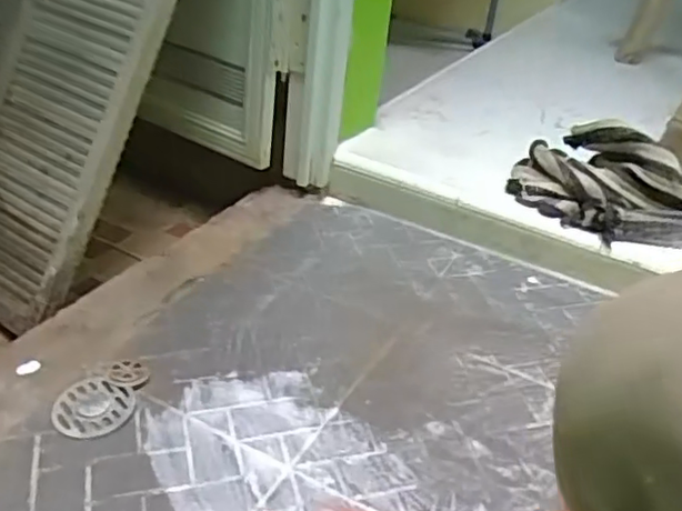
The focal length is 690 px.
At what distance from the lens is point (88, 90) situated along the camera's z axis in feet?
2.85

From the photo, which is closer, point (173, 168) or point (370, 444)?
point (370, 444)

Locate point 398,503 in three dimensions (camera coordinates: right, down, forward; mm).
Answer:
(51, 219, 606)

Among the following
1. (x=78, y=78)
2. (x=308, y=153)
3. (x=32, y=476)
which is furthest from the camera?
(x=308, y=153)

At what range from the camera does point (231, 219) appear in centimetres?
97.7

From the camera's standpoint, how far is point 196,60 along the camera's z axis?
1.02 m

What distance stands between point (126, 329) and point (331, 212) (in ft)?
1.24

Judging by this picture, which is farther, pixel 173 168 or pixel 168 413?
pixel 173 168

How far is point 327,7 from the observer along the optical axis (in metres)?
0.91

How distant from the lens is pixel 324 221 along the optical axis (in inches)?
39.78

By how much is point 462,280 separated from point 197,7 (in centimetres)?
55.1

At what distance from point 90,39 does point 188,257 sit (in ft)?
1.00

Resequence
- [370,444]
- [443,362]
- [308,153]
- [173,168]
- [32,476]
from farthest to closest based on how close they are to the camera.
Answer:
[173,168] > [308,153] > [443,362] > [370,444] > [32,476]

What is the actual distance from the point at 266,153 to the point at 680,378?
86.6cm

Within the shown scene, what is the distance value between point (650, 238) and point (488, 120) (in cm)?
43.2

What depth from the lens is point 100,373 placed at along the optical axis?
703 millimetres

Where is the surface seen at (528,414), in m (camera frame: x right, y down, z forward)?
(0.194, 0.165, 0.710)

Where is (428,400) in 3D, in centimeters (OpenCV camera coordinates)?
(9.1, 15.2, 71.9)

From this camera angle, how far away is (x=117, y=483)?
0.60 meters

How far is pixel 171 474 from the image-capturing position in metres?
0.61

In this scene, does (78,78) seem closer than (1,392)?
No

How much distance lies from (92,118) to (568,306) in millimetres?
644

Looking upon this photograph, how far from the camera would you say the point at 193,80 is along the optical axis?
1036 millimetres
